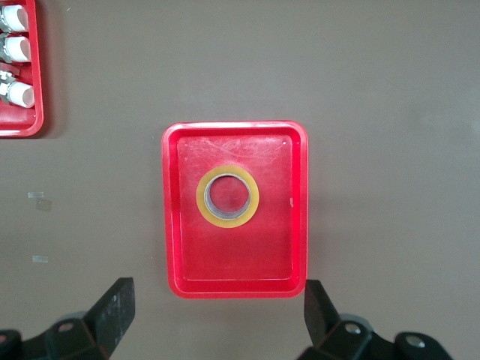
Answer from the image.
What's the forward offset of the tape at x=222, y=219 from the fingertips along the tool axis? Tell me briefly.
The tape at x=222, y=219 is 360 mm ahead.

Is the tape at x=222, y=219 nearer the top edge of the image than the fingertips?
Yes.

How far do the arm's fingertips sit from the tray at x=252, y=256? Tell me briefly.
About 422 mm.

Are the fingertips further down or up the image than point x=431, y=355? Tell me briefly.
The fingertips are further up in the image.

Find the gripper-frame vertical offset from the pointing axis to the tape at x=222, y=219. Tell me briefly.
The gripper should go 51 mm down.

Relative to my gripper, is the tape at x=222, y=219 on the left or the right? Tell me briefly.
Going by the photo, left.

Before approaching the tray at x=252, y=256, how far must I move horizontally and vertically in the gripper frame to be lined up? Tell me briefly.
Go 35 mm right and 137 mm down.

